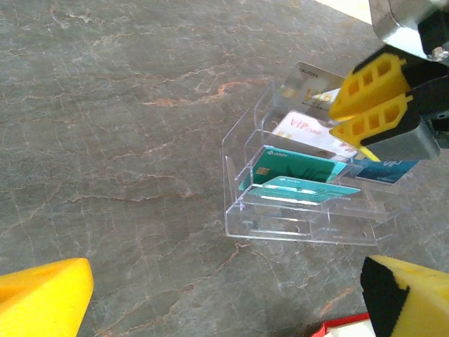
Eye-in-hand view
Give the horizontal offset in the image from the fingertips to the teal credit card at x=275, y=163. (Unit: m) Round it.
Should be 0.04 m right.
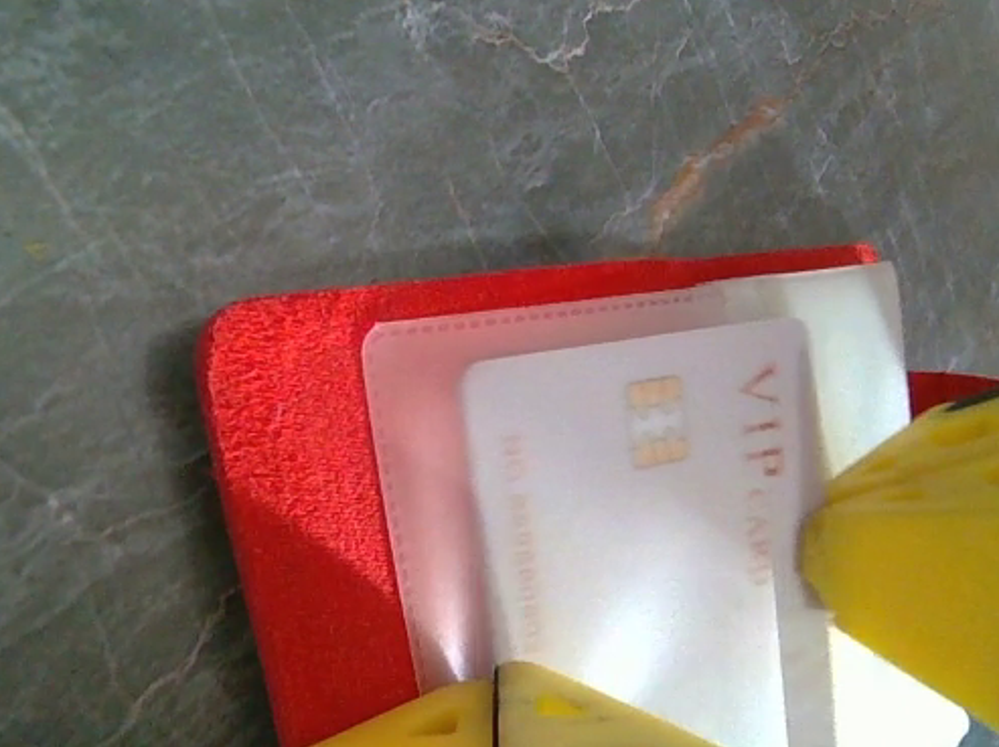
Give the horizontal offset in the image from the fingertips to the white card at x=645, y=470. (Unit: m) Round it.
Should be 0.02 m right.
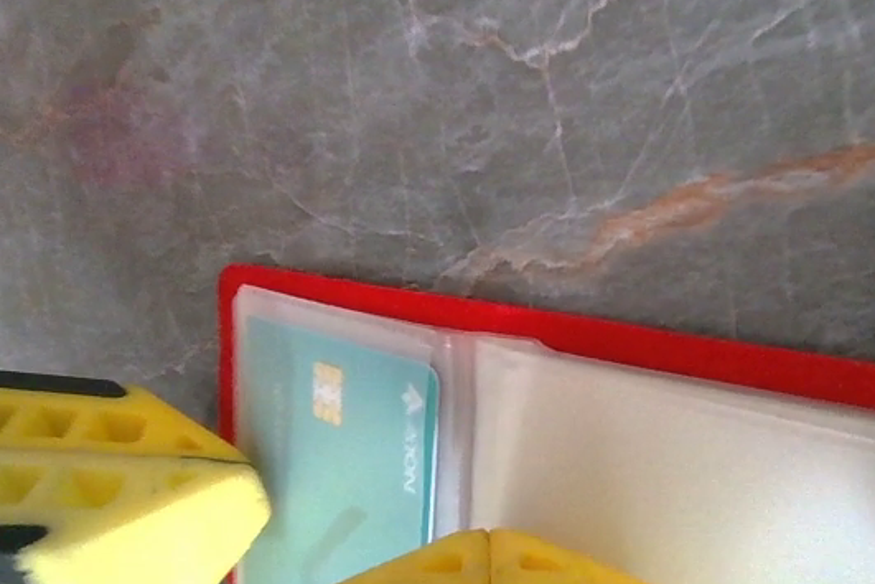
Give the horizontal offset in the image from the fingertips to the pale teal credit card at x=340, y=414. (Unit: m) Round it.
Should be 0.03 m left.
